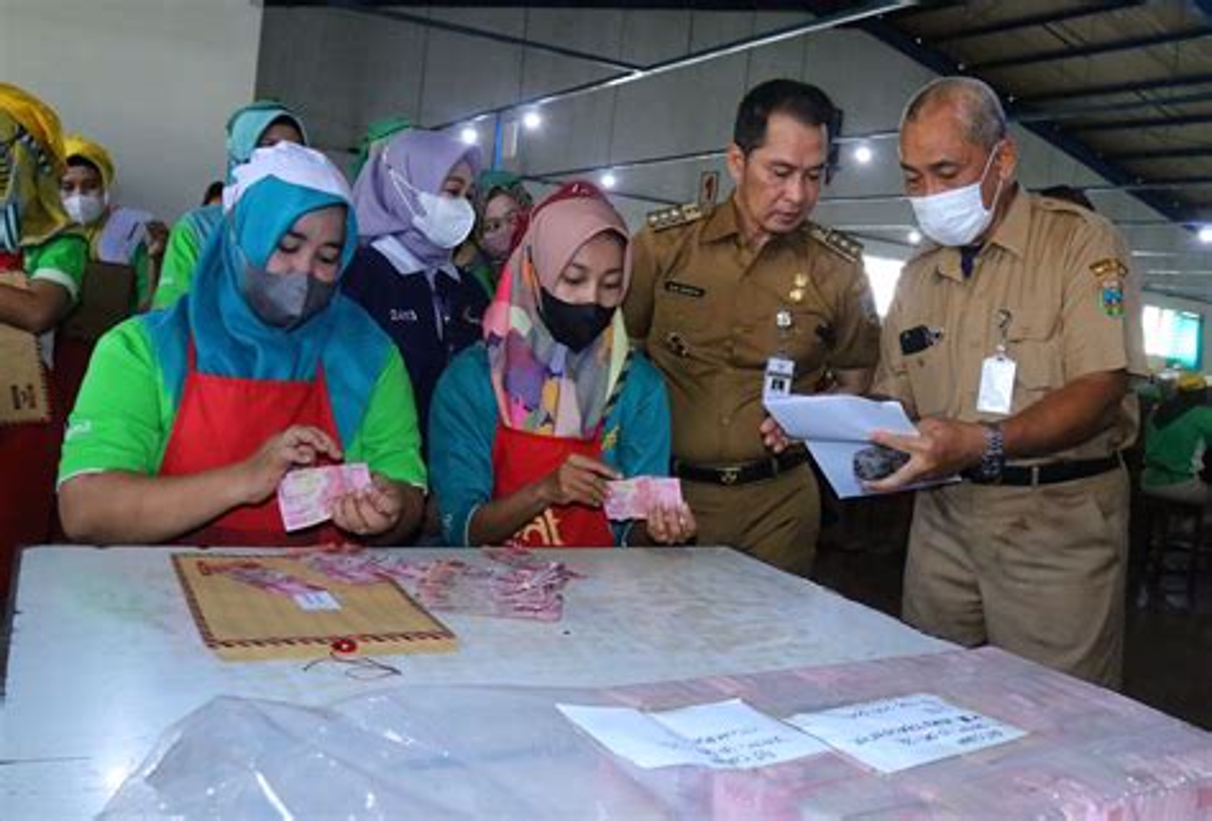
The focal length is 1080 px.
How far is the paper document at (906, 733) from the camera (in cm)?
112.8
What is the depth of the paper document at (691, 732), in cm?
105.4
